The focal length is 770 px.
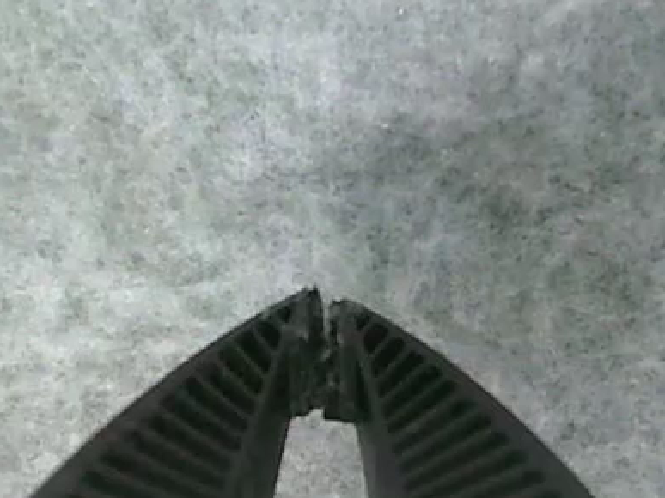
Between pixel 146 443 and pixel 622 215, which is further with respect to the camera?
pixel 622 215

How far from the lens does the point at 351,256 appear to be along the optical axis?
138 millimetres

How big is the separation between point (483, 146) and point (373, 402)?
0.169 ft

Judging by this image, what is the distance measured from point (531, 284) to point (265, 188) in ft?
0.165

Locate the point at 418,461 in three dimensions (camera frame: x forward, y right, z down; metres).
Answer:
(0.096, 0.011, 0.026)

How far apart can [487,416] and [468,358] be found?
4.0cm

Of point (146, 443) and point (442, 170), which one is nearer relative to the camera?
point (146, 443)

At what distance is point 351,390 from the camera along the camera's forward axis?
112mm

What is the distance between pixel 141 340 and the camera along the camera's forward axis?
0.143m

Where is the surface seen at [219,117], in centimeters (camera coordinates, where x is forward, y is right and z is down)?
(13.7, -2.0, -2.3)

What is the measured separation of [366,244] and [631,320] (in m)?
0.049

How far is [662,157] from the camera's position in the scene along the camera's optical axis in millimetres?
131

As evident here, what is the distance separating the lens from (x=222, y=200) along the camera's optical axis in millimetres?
138

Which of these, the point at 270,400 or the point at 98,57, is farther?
the point at 98,57

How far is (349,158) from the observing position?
136mm

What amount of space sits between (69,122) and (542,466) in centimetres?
9.7

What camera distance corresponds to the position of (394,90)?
133mm

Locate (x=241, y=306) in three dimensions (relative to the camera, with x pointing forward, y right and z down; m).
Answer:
(0.140, -0.016, 0.010)

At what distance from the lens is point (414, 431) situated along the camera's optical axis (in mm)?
100

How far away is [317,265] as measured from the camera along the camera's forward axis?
0.454ft

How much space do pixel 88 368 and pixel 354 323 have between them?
5.3cm
